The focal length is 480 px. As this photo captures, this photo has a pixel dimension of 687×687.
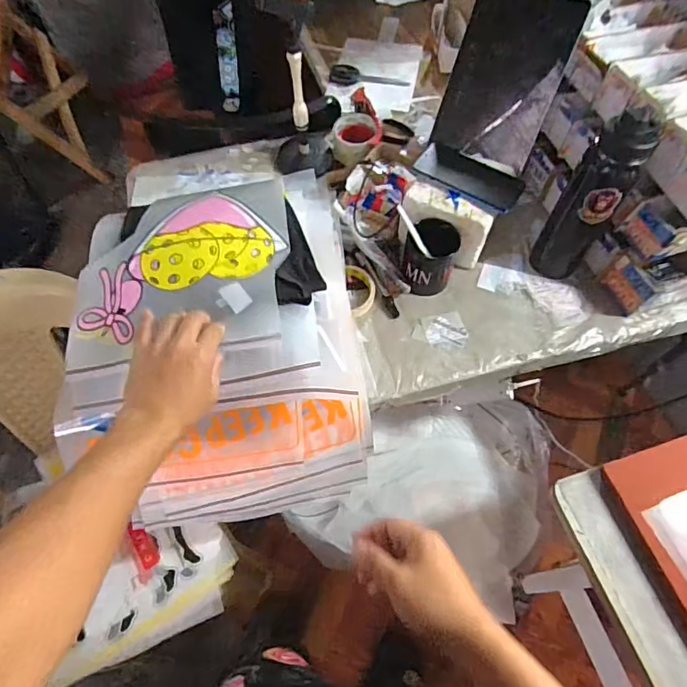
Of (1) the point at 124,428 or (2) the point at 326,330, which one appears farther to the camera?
(2) the point at 326,330

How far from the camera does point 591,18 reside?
80.1cm

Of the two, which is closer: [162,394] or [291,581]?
[162,394]

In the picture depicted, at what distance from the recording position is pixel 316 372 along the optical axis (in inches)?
22.95

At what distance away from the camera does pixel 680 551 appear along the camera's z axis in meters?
0.500

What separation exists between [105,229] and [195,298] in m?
0.210

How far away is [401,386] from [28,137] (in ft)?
6.574

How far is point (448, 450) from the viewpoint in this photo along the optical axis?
1.001m

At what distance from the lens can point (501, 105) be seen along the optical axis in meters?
0.802

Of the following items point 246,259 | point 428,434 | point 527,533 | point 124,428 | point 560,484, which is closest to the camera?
point 124,428

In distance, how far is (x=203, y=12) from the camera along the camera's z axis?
1.288 meters

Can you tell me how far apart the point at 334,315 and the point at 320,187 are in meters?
0.412

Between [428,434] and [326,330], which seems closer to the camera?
[326,330]

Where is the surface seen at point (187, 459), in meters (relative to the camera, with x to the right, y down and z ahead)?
(-0.214, 0.159, 0.653)

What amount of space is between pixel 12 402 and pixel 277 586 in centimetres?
85.3

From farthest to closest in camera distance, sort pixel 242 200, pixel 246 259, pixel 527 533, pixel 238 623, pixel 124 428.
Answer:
pixel 238 623 → pixel 527 533 → pixel 242 200 → pixel 246 259 → pixel 124 428

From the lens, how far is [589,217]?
0.713 m

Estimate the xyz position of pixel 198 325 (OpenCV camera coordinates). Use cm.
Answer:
(-15.6, -1.9, 51.4)

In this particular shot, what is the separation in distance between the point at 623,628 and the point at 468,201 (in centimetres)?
59.3

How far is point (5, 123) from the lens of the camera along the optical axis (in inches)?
70.81

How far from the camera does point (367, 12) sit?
51.93 inches

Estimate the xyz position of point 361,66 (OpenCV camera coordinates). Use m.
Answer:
(0.045, -0.703, 1.213)

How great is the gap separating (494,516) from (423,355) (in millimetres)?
400
